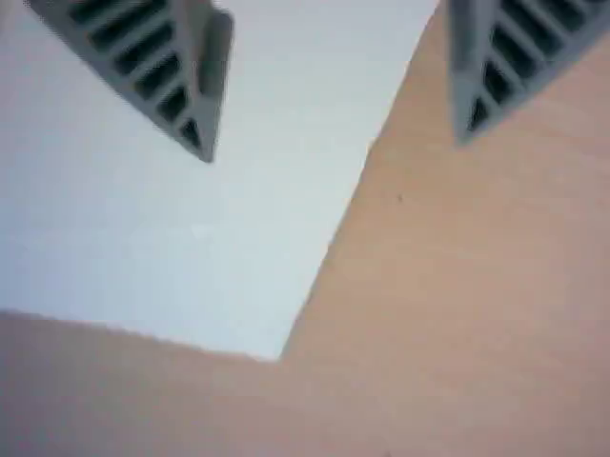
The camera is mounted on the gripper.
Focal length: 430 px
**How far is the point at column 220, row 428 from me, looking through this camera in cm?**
Roughly 25.7 cm from the viewpoint.

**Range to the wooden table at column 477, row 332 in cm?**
It's about 27.1 cm away.

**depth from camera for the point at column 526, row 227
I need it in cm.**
Somewhere near 28.6 cm.

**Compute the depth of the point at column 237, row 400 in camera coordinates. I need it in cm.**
About 26.3 cm.

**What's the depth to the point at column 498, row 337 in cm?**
That's 26.9 cm.

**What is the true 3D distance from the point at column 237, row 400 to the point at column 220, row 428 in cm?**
It comes to 1.8 cm.

